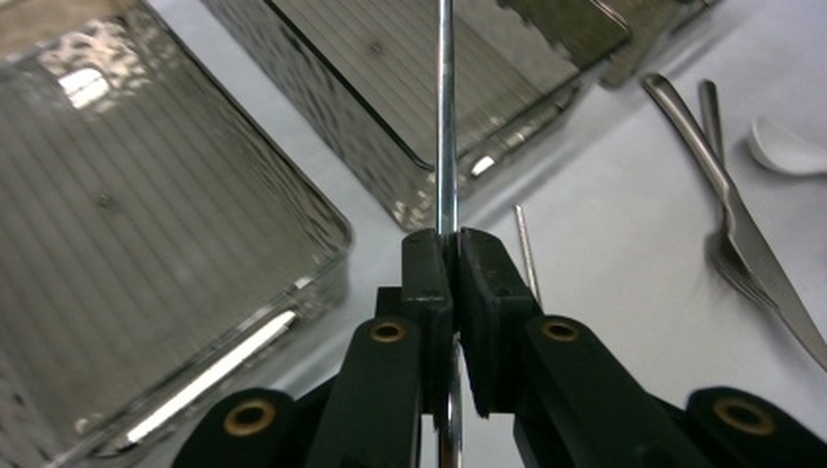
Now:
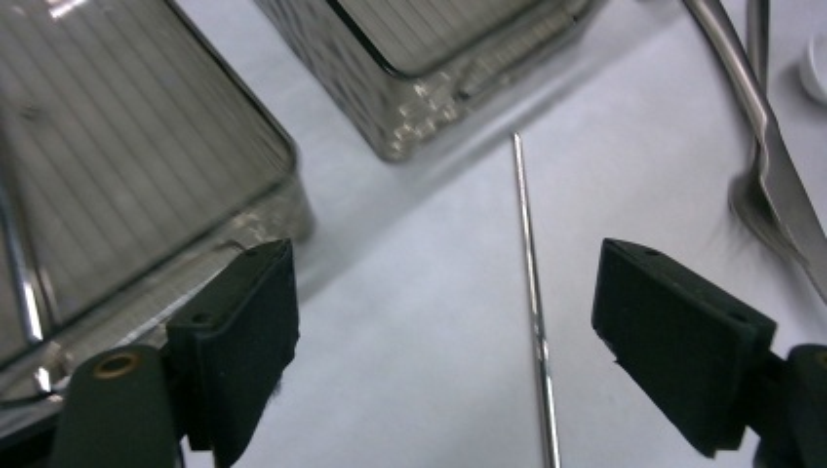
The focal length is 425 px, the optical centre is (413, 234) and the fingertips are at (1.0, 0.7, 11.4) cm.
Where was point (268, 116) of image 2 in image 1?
[329, 204]
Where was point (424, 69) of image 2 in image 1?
[446, 161]
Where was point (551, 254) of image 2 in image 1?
[555, 308]
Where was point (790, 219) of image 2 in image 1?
[759, 269]
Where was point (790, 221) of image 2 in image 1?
[760, 271]
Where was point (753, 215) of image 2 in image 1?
[728, 268]
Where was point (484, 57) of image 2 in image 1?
[491, 147]
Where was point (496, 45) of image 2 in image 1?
[500, 137]
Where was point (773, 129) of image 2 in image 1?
[734, 194]
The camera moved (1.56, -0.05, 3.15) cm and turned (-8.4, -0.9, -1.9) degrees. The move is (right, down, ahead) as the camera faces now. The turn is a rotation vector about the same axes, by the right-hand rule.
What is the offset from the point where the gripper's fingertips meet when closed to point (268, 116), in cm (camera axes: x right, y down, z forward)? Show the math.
Same point in image 1: (329, 204)
Lens distortion: small
Without the rotation = (329, 204) rotated by (8.4, 0.9, 1.9) degrees = (336, 138)
Disparity in x = 336 - 268 = 68 px
Pixels from centre = 336 - 413 = -77 px
Depth = (focal length * move right - pixels from centre * move ahead) / disparity = (425 * 1.56 - (-77) * 3.15) / 68 = (663 - (-242.55)) / 68 = 905.55 / 68 = 13.3 cm
Right of the camera = (x - centre x) * depth / focal length = (268 - 413) * 13.3 / 425 = -4.5 cm
Down from the camera = (y - centre y) * depth / focal length = (116 - 234) * 13.3 / 425 = -3.7 cm
From the fingertips = (right, down, depth) - fingertips = (-4.5, -3.7, 13.3) - (1.0, 0.7, 11.4) = (-5.5, -4.4, 1.9) cm
Is that point where the fingertips would close? no
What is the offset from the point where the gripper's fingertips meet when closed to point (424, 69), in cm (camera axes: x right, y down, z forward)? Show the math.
Same point in image 1: (446, 161)
Lens distortion: small
Without the rotation = (446, 161) rotated by (8.4, 0.9, 1.9) degrees = (458, 96)
Disparity in x = 458 - 424 = 34 px
Pixels from centre = 458 - 413 = 45 px
Depth = (focal length * move right - pixels from centre * move ahead) / disparity = (425 * 1.56 - 45 * 3.15) / 34 = (663 - 141.75) / 34 = 521.25 / 34 = 15.3 cm
Right of the camera = (x - centre x) * depth / focal length = (424 - 413) * 15.3 / 425 = 0.4 cm
Down from the camera = (y - centre y) * depth / focal length = (69 - 234) * 15.3 / 425 = -5.9 cm
From the fingertips = (right, down, depth) - fingertips = (0.4, -5.9, 15.3) - (1.0, 0.7, 11.4) = (-0.6, -6.6, 3.9) cm
Is that point where the fingertips would close? no
